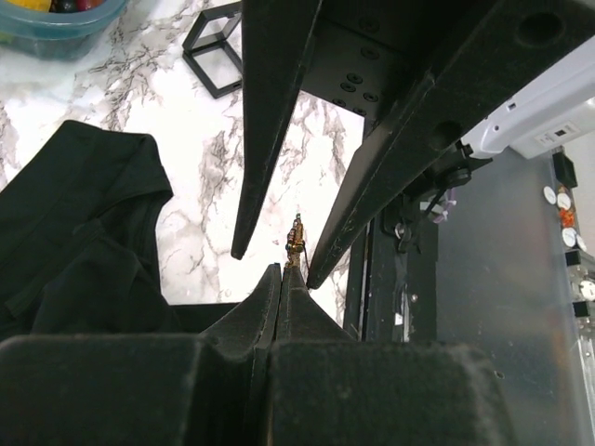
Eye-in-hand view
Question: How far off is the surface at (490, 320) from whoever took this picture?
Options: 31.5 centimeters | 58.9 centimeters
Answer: 58.9 centimeters

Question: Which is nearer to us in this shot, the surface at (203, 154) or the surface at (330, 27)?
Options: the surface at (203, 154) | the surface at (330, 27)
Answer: the surface at (330, 27)

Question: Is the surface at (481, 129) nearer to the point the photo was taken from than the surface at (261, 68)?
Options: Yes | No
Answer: No

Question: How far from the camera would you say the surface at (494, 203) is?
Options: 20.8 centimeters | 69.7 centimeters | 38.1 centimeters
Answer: 69.7 centimeters

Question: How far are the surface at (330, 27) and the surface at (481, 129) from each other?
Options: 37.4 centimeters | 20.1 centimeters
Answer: 37.4 centimeters

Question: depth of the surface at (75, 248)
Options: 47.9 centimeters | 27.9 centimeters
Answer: 27.9 centimeters

